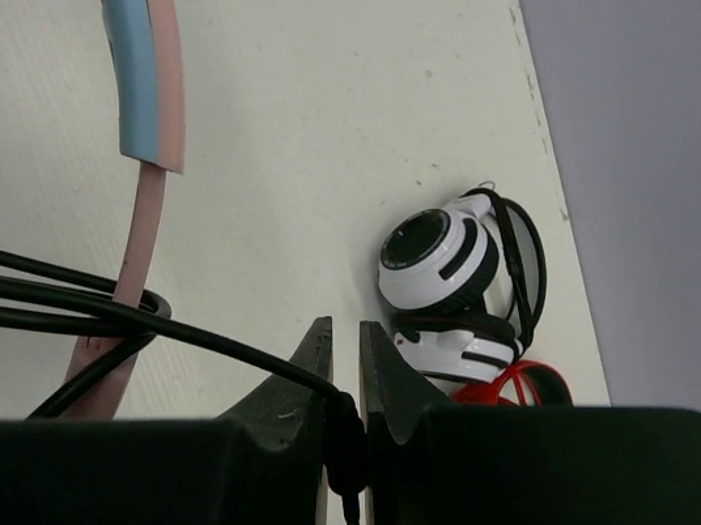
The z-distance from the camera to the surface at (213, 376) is 37.8 centimeters.
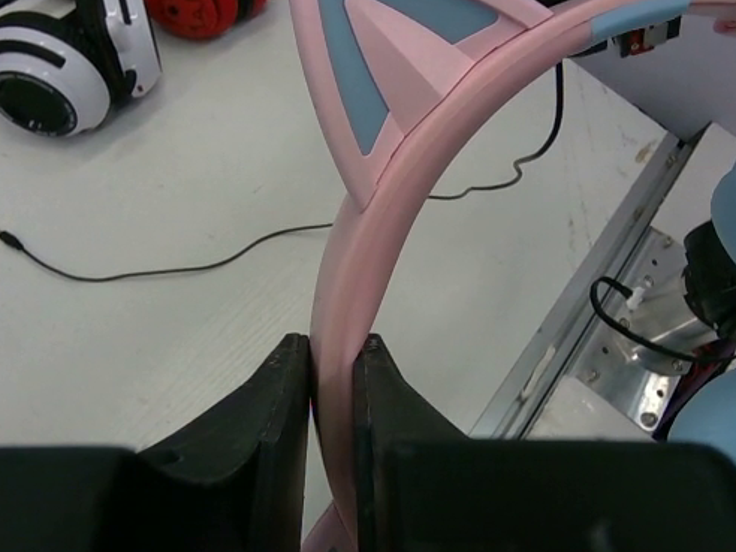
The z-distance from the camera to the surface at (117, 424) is 41.3 centimeters.
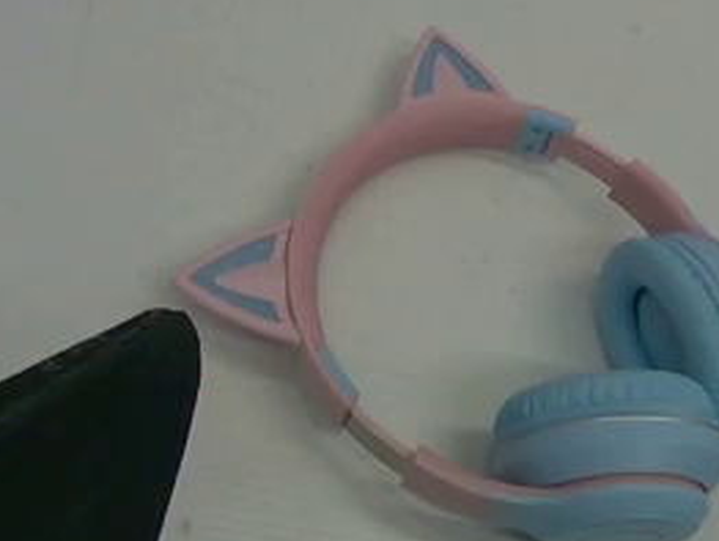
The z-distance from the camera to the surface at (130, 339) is 13.9 centimeters.
